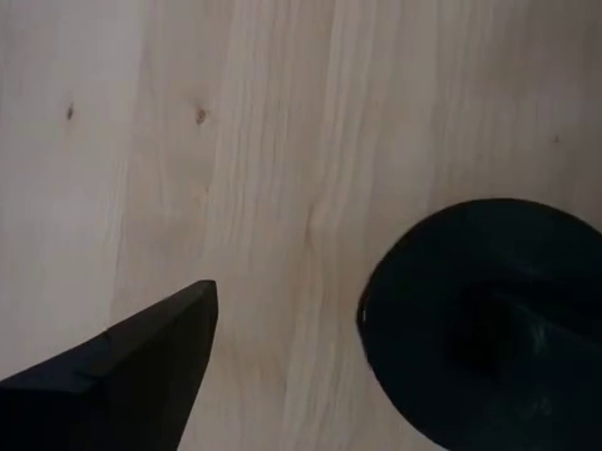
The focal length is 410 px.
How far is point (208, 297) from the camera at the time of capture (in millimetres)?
100

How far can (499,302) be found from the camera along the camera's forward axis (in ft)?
0.30

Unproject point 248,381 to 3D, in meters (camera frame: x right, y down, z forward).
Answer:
(-0.021, 0.064, 0.166)

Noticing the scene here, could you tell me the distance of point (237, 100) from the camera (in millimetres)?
169

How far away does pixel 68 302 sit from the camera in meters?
0.20

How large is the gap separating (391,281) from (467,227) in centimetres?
3.0

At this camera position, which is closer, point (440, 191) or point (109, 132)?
point (440, 191)

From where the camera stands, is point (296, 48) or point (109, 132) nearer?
point (296, 48)

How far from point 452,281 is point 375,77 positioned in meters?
0.08

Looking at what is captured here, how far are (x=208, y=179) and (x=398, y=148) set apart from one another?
0.259ft

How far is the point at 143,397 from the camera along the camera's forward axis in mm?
70

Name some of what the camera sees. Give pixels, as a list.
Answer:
- puck (499, 288)

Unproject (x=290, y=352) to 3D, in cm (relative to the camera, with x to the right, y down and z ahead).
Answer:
(-0.4, 5.0, 16.0)

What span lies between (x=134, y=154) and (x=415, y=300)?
0.448 feet

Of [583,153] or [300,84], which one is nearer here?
[583,153]

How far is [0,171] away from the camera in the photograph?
21.2 centimetres

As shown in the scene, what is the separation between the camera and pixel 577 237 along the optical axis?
0.370 feet

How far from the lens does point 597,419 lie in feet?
0.22
